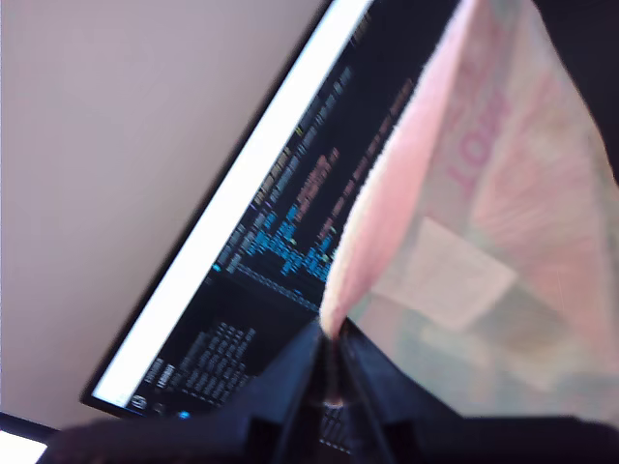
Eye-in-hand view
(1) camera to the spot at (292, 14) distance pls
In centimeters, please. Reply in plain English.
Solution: The camera sees the spot at (292, 14) at a depth of 32.9 centimeters.
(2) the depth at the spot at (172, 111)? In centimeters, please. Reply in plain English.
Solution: The camera is separated from the spot at (172, 111) by 31.1 centimeters.
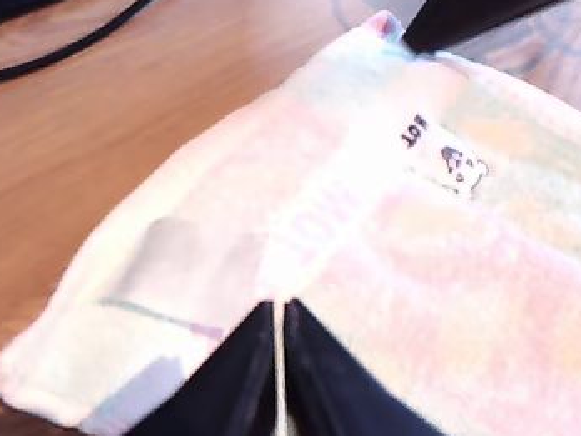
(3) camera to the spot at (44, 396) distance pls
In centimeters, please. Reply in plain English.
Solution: The camera sees the spot at (44, 396) at a depth of 22.0 centimeters.
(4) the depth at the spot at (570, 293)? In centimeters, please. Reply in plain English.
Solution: The camera is separated from the spot at (570, 293) by 29.3 centimeters.
